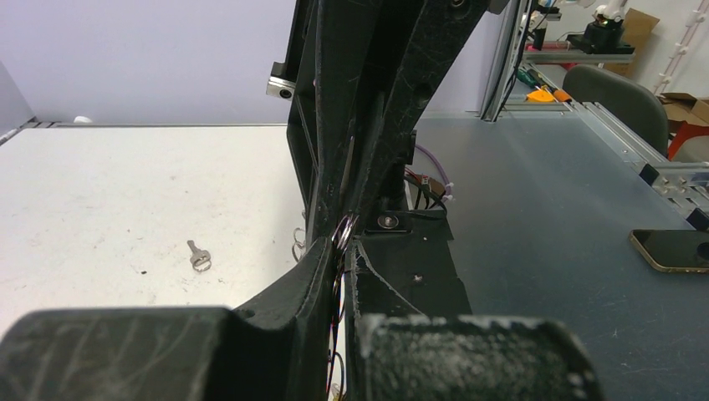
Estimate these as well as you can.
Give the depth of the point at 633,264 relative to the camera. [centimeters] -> 48.5 cm
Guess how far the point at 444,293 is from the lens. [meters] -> 0.446 m
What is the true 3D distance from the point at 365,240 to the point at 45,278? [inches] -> 16.7 in
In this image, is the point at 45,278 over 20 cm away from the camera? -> yep
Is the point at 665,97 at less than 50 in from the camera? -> nope
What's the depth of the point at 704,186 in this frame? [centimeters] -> 60.7 cm
